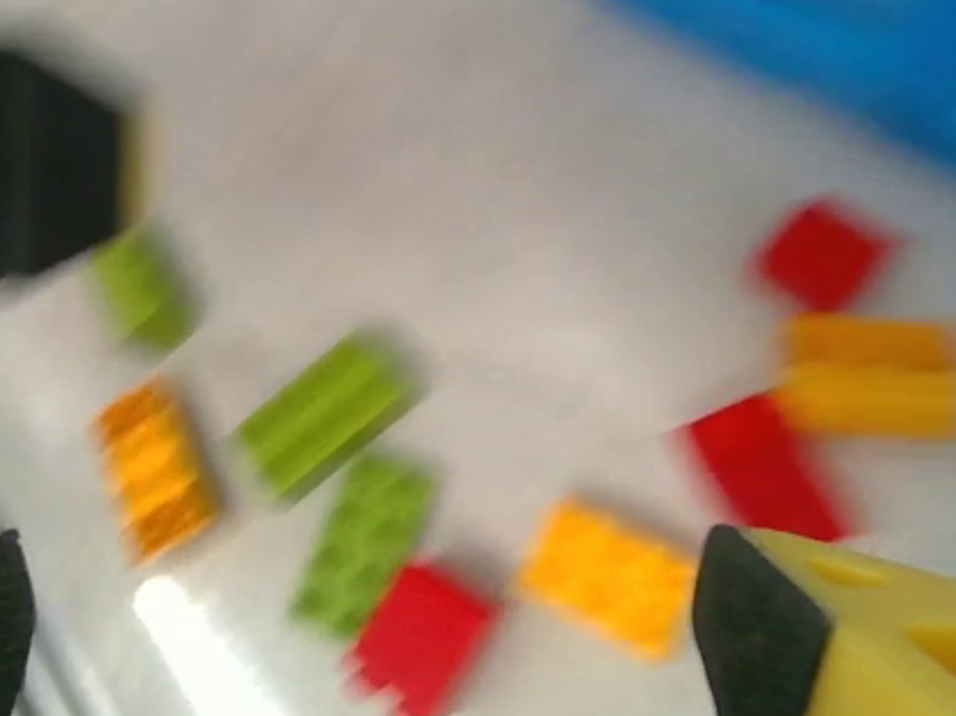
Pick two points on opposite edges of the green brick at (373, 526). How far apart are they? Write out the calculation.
Physical span ≈ 6.3 cm
Endpoints: (328, 630), (403, 459)
Span in pixels = √((403 - 328)² + (630 - 459)²) = 187 px
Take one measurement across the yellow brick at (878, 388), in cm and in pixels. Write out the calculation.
Physical span ≈ 3.5 cm
Endpoints: (876, 433), (882, 319)
Span in pixels = √((882 - 876)² + (433 - 319)²) = 114 px
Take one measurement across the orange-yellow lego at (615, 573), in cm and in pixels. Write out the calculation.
Physical span ≈ 3.1 cm
Endpoints: (588, 623), (638, 533)
Span in pixels = √((638 - 588)² + (623 - 533)²) = 103 px
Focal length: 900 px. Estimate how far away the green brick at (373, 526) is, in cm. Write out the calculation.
Depth = focal length · physical span / span in pixels = 900 · 6.3 / 187 = 30.3 cm
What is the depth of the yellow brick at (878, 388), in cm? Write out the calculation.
Depth = focal length · physical span / span in pixels = 900 · 3.5 / 114 = 27.6 cm
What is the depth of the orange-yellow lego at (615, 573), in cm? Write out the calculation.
Depth = focal length · physical span / span in pixels = 900 · 3.1 / 103 = 27.1 cm
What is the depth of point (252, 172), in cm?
40.0
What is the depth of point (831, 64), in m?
0.281
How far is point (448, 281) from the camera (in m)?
0.350
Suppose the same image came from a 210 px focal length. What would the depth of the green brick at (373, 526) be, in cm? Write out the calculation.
Depth = focal length · physical span / span in pixels = 210 · 6.3 / 187 = 7.1 cm
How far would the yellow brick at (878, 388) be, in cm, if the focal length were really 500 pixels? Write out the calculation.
Depth = focal length · physical span / span in pixels = 500 · 3.5 / 114 = 15.4 cm
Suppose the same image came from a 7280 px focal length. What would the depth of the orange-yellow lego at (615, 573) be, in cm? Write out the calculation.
Depth = focal length · physical span / span in pixels = 7280 · 3.1 / 103 = 219.1 cm
